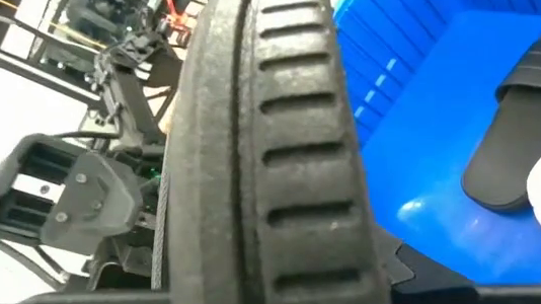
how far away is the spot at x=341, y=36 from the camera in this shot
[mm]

502 millimetres

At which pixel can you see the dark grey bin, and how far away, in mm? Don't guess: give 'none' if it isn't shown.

none

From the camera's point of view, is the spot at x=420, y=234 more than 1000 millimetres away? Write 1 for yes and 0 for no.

0

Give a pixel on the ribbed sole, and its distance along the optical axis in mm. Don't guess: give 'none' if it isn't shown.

x=289, y=161, 53 millimetres

